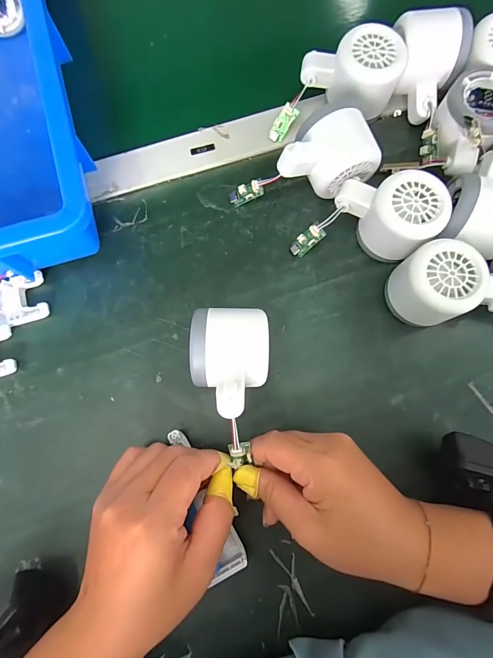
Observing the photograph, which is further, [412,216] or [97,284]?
[97,284]

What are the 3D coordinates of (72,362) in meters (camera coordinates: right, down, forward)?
(-0.146, 0.028, 0.285)

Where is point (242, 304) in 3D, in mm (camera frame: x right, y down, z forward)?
(-4, -22, 296)

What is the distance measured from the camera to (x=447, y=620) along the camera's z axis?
0.215 metres

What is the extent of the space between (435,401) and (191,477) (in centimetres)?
20.4

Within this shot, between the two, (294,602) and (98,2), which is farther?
(98,2)

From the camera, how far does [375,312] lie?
0.971 ft

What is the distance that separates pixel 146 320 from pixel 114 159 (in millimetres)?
158

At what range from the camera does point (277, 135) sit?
1.054 ft

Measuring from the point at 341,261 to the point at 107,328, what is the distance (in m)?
0.213

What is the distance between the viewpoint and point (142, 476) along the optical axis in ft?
0.699

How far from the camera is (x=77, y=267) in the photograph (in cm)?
29.9

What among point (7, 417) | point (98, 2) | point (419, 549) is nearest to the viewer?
point (419, 549)

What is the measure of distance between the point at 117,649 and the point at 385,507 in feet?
0.548

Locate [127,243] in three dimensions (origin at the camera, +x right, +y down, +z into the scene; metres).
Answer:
(-0.107, -0.076, 0.305)

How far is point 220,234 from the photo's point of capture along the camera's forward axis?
308 millimetres

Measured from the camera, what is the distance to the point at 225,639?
0.802ft

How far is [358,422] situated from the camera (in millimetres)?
276

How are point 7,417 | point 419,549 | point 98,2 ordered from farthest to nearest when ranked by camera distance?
1. point 98,2
2. point 7,417
3. point 419,549

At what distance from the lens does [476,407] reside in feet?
0.911

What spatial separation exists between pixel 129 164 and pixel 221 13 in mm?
405

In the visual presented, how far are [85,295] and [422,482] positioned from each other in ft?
1.028
